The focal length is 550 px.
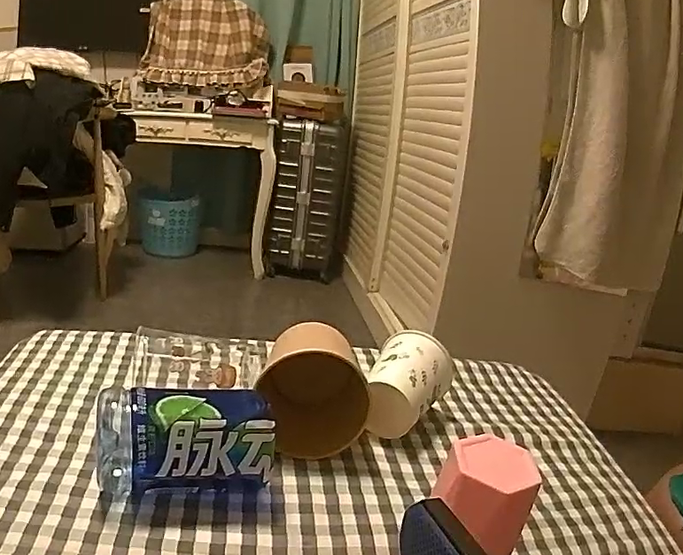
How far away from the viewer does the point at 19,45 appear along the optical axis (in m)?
2.277

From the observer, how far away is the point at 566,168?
1293 millimetres

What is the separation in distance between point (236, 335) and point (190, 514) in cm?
154.6

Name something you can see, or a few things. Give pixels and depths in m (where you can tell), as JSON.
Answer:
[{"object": "clear plastic box", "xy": [197, 350]}, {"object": "blue-labelled bottle", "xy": [187, 453], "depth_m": 0.303}]

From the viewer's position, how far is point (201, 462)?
1.002ft

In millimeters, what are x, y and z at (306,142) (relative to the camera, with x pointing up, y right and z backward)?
(576, -128, -2303)

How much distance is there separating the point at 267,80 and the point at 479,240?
5.331 ft

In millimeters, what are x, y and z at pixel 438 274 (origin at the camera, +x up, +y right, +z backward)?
(11, 264, -1468)

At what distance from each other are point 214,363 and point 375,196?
188.9 centimetres

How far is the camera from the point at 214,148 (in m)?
2.570

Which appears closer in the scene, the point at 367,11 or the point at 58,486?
the point at 58,486

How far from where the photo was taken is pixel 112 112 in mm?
1776

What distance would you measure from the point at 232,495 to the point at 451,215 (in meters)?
1.107

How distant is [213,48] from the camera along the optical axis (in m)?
2.387

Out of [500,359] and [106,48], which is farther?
[106,48]

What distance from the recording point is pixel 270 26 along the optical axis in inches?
99.35

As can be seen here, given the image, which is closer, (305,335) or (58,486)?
(58,486)

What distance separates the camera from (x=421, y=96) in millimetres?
1755
